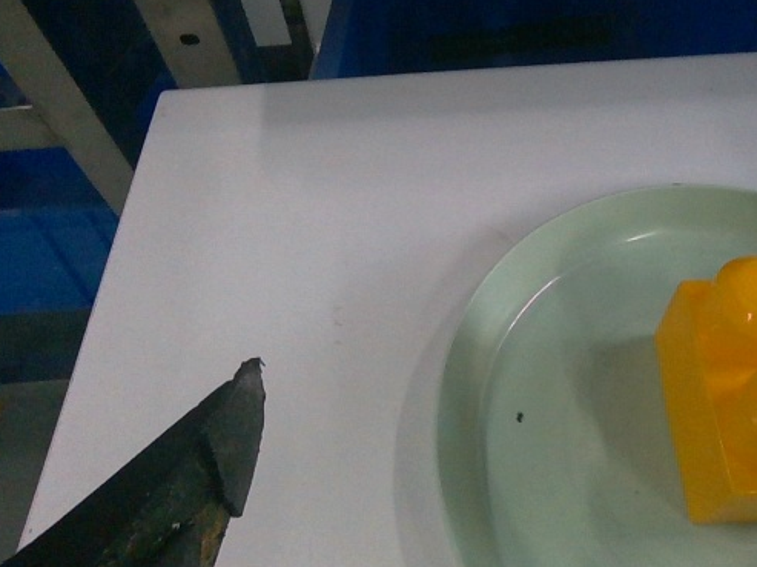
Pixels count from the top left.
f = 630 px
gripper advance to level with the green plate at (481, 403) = 77 mm
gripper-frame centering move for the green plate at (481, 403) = left by 1 mm, then down by 73 mm
